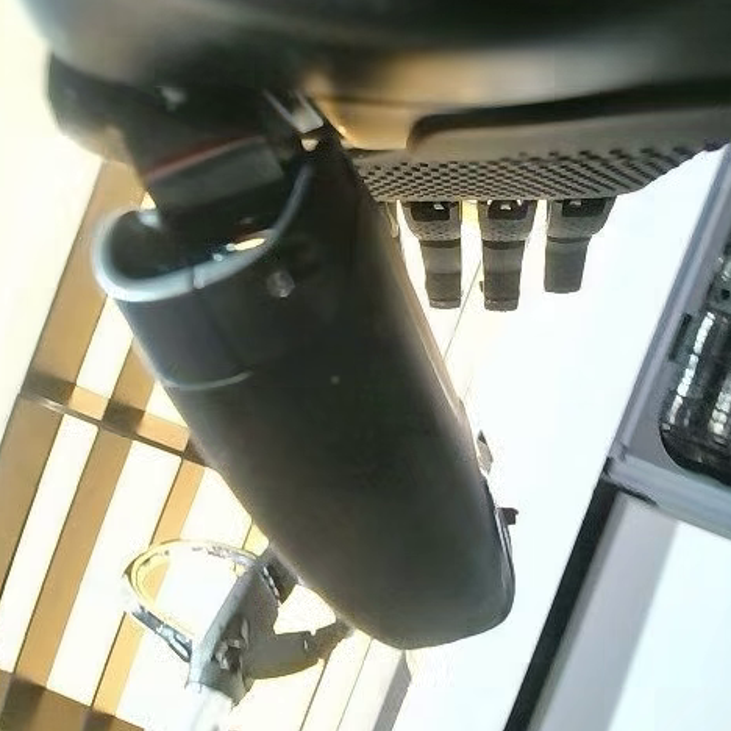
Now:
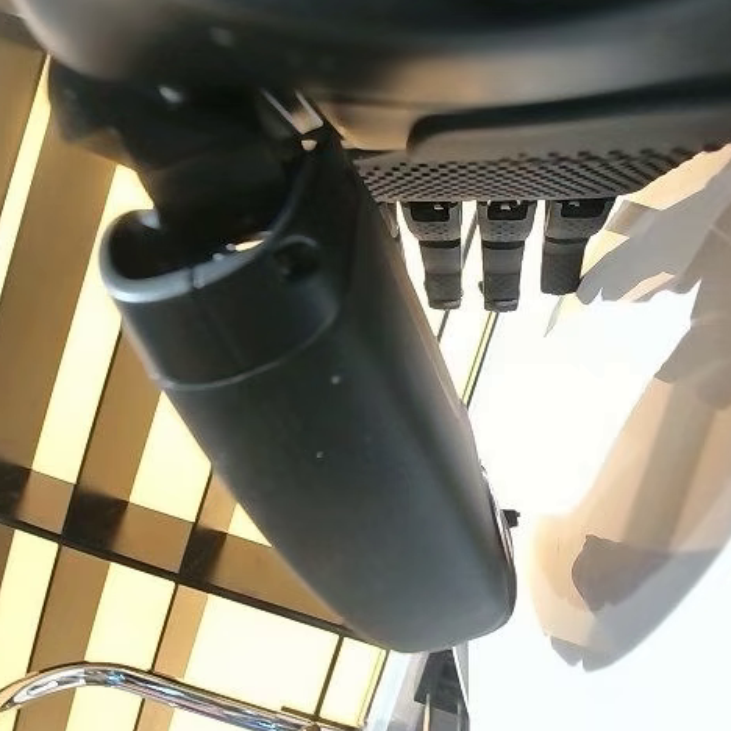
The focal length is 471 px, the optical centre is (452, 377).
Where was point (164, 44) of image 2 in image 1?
on the gripper
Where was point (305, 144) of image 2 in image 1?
on the gripper
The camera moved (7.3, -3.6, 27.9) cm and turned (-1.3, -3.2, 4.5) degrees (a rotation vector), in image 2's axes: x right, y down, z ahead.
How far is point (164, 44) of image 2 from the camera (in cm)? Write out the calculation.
Match in image 1: it moves with the camera, so can't triangulate
Depth ~ 4.0 cm
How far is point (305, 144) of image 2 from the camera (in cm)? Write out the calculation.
Match in image 1: it moves with the camera, so can't triangulate
Depth ~ 5.0 cm
